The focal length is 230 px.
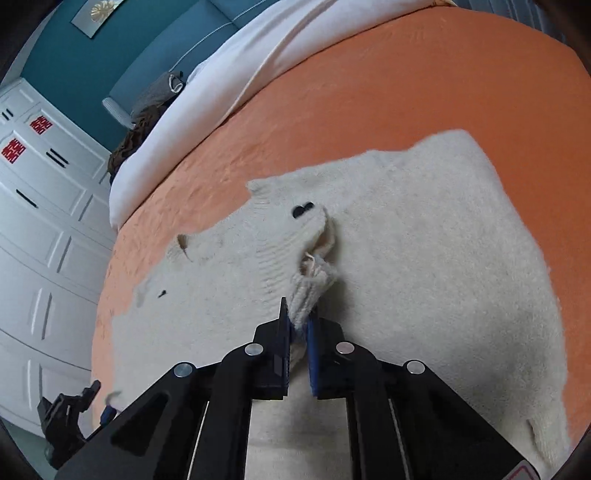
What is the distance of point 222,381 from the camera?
6.2cm

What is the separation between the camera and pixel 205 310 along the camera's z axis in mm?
191

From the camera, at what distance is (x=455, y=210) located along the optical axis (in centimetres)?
10.7

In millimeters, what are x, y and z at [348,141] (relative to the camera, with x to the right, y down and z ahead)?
(53, -108, 211)

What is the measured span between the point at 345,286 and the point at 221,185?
0.268 m

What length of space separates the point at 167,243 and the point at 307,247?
1.007ft

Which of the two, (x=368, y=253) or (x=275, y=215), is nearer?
(x=368, y=253)

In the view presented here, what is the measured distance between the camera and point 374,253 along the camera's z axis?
0.129 metres

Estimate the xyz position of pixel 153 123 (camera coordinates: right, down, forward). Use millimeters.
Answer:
(-600, -525, 717)

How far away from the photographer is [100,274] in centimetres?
107.7

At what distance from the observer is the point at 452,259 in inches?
3.90

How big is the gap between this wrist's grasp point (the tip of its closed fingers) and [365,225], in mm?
68

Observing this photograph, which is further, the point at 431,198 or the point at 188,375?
the point at 431,198

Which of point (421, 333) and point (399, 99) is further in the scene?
point (399, 99)

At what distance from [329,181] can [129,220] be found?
32.21 inches

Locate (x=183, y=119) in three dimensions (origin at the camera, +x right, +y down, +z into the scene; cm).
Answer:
(-32.8, -37.1, 52.7)

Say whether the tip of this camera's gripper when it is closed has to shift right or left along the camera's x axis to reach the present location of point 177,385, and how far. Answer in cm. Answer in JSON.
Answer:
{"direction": "left", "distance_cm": 4.1}

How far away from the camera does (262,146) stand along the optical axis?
1.020 ft

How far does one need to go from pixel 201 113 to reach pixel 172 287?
0.520 m

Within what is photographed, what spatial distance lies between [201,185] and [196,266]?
0.671ft

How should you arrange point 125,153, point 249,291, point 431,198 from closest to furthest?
point 431,198
point 249,291
point 125,153

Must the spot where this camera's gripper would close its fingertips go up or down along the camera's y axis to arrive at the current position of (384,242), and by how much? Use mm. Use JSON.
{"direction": "up", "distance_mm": 40}

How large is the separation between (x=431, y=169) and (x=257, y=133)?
307mm

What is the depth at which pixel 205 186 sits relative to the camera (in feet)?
1.194

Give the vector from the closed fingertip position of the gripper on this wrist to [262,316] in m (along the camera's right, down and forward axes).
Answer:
(-0.025, 0.010, 0.022)

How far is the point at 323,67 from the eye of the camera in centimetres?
37.4

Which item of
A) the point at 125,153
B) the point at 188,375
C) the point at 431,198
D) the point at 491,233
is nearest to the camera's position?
the point at 188,375
